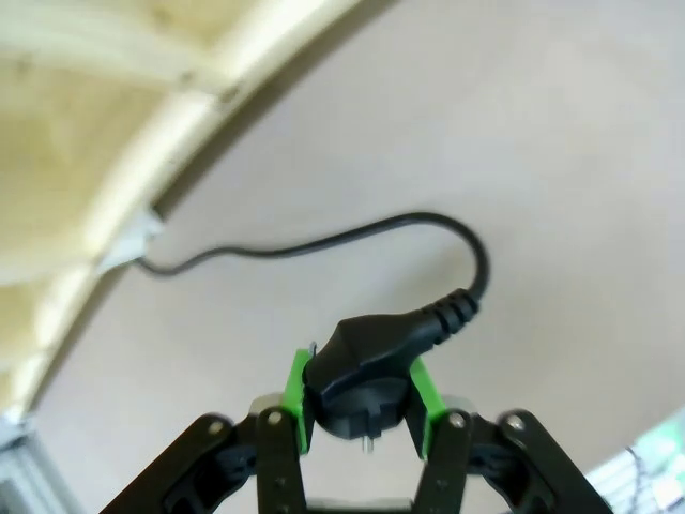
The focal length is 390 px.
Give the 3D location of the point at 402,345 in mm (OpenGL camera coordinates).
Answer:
(18, -24, -114)

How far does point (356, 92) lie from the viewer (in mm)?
273

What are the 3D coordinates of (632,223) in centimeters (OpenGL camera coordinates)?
(20.4, 3.0, -21.9)

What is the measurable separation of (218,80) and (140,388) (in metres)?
0.352

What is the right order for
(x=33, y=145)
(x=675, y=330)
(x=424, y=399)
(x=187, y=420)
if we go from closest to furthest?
1. (x=424, y=399)
2. (x=675, y=330)
3. (x=33, y=145)
4. (x=187, y=420)

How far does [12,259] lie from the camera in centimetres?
21.4

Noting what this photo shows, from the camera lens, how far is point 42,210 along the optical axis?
0.258 m

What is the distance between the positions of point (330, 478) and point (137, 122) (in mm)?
350

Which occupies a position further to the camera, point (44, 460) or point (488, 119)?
point (44, 460)

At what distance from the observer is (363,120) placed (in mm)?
274

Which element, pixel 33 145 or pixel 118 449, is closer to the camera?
pixel 33 145

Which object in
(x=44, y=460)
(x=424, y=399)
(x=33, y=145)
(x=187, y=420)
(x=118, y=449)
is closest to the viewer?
(x=424, y=399)

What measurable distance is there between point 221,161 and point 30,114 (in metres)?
0.226

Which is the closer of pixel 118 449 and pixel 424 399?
pixel 424 399

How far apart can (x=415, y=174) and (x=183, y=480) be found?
0.787 feet

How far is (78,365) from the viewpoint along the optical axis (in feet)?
1.448

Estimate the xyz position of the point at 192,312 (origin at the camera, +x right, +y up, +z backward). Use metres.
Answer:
(-0.145, -0.044, -0.350)

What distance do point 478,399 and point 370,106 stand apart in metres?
0.235

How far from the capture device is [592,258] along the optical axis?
9.16 inches

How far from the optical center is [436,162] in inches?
10.30

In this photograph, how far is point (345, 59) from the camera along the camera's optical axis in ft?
0.892

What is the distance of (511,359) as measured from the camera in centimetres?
26.1

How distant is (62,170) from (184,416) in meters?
0.284
